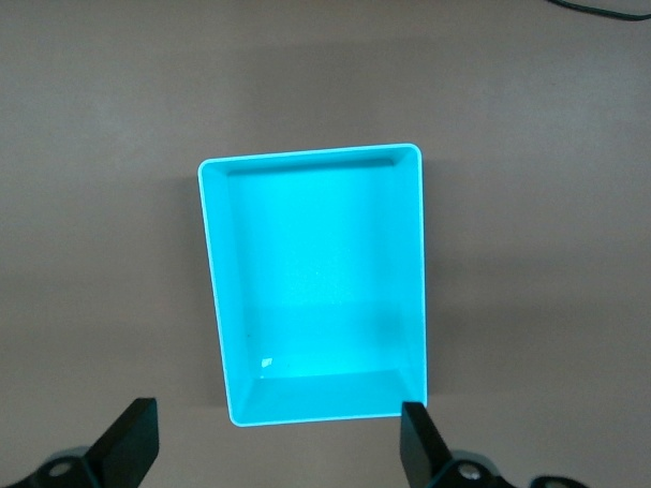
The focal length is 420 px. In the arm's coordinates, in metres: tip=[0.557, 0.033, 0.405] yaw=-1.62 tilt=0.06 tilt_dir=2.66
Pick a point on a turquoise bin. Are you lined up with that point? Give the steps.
Turquoise bin: pixel (313, 233)
Where the gripper would land: (306, 253)
Error right in the picture ≈ 0.010 m
Error up in the picture ≈ 0.027 m
Picture right, in the arm's axes = (cos(yaw), sin(yaw)) = (cos(-1.62), sin(-1.62)) = (-0.049, -0.999)
Picture up, in the arm's axes = (-sin(yaw), cos(yaw)) = (0.999, -0.049)
Move = error right · picture right + error up · picture up = 0.010 · (-0.049, -0.999) + 0.027 · (0.999, -0.049) = (0.026, -0.011) m
Goal = tip + move = (0.557, 0.033) + (0.026, -0.011) = (0.583, 0.022) m
Distance to move = √(0.026² + (-0.011)²) = 0.028 m
Lined up (within 0.02 m)? 0.028 ≥ 0.02, so no
